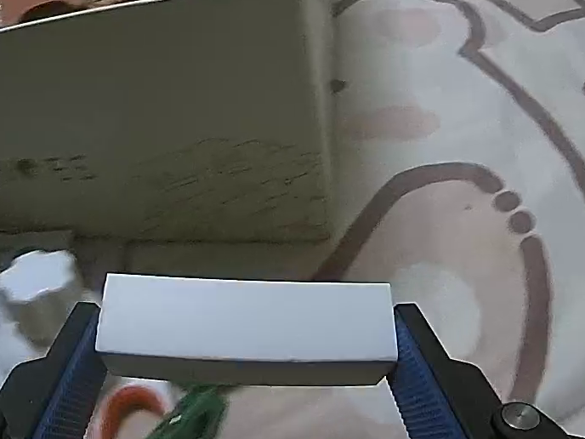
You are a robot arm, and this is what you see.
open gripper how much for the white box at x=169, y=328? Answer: 2.2 cm
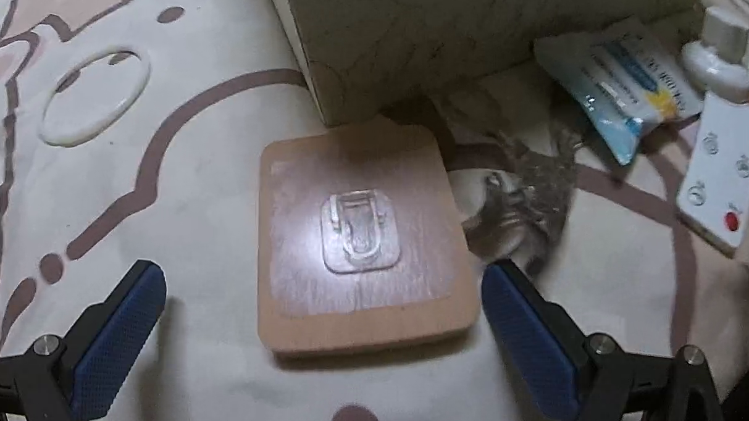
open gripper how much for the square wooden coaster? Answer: 6.2 cm
